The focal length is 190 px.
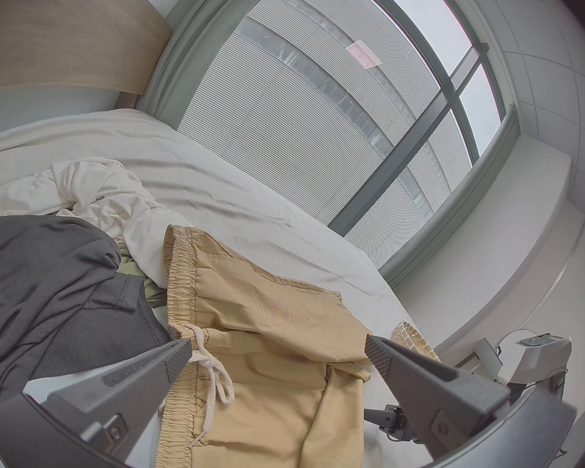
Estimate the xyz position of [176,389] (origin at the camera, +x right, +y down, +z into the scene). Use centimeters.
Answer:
(-10.5, 14.4, 11.6)

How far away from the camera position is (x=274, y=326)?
197 mm

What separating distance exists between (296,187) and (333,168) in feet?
0.992

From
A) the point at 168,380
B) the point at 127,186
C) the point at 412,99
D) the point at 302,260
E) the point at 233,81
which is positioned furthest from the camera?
the point at 412,99

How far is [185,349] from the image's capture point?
7.3cm

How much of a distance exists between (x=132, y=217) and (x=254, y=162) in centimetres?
102.8

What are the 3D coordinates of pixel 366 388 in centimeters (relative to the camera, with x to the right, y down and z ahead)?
(16.0, 31.3, 29.7)

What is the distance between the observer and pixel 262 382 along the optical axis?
7.27 inches

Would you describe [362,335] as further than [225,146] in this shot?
No

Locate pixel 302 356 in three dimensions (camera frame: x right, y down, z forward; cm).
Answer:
(1.8, 18.0, 24.1)

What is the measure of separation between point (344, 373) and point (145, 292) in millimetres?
336

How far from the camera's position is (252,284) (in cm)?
27.3

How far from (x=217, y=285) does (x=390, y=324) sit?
0.741 metres

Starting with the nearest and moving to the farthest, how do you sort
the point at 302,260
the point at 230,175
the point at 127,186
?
the point at 127,186 → the point at 302,260 → the point at 230,175

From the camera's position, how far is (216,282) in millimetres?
187

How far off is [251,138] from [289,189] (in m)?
0.424

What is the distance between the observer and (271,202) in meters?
0.862

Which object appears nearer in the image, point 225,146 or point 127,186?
point 127,186

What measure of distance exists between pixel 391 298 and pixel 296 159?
1.049 m

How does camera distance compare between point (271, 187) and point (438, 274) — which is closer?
point (271, 187)

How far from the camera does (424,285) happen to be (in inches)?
66.47

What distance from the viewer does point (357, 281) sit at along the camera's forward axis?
2.595 feet

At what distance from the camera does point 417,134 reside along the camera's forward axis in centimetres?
120.9
